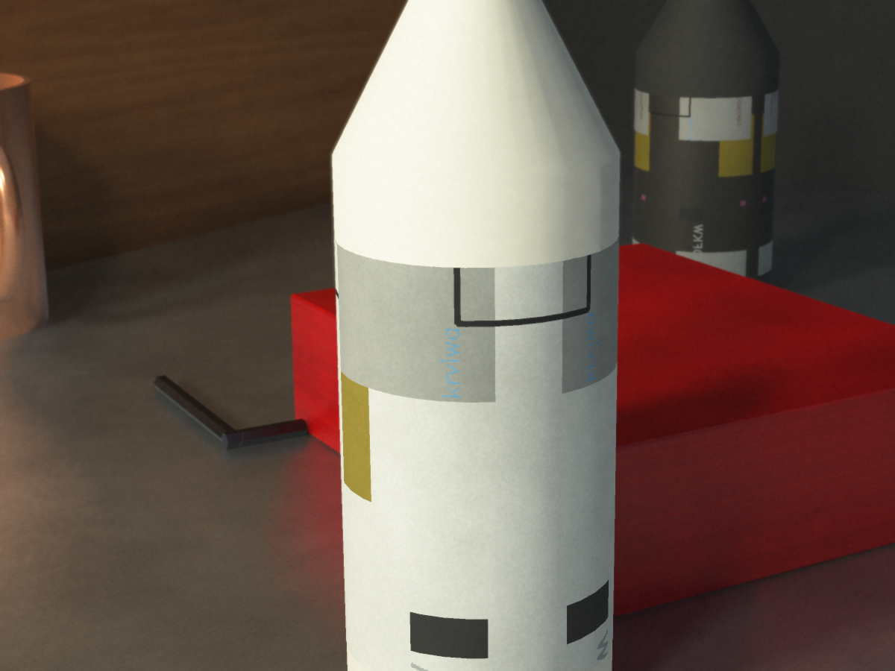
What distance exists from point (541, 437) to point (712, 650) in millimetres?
106

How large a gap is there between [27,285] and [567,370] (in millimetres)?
436

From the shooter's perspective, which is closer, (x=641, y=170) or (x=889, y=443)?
(x=889, y=443)

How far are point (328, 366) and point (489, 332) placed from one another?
23.6 cm

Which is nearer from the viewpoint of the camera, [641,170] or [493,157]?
[493,157]

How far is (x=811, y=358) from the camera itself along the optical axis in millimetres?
556

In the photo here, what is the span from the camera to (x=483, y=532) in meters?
0.41

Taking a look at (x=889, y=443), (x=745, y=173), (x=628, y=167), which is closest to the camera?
(x=889, y=443)

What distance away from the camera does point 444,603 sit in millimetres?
412

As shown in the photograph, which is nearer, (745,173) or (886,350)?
(886,350)

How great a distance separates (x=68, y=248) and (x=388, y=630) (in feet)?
1.77

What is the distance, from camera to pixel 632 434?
1.604ft

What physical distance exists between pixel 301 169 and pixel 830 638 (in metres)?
0.62

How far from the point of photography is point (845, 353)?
22.13 inches

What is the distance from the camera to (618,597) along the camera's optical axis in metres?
0.49

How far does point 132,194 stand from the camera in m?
0.94

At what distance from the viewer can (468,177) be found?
0.38 meters

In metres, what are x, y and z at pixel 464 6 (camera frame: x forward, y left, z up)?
(0.392, -0.004, 0.073)

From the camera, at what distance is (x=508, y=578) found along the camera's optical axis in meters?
0.41

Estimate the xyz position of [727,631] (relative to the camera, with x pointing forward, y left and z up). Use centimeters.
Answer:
(48.4, -7.7, -8.1)

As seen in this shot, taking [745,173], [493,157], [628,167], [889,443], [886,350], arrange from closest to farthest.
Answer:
[493,157], [889,443], [886,350], [745,173], [628,167]

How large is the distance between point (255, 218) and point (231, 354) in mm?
283

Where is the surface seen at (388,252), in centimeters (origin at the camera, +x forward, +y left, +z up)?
(39.5, 1.3, 1.9)
